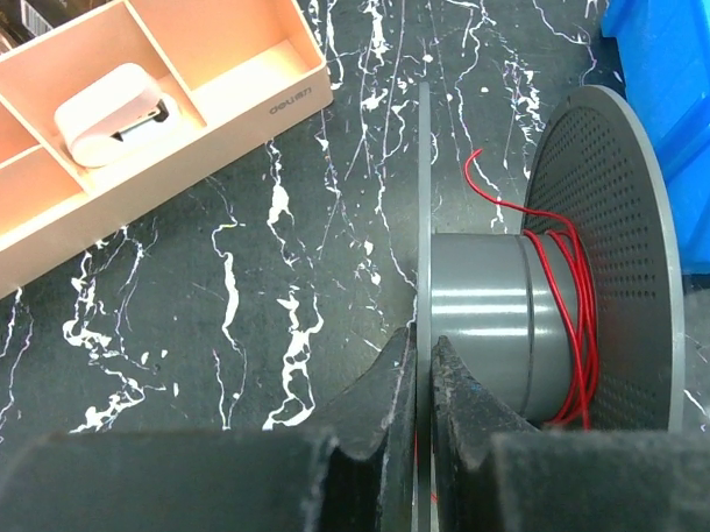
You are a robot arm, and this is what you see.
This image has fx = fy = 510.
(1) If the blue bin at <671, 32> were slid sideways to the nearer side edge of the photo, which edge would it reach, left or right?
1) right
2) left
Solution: 1) right
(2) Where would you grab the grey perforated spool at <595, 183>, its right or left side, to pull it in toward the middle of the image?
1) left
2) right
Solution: 1) left
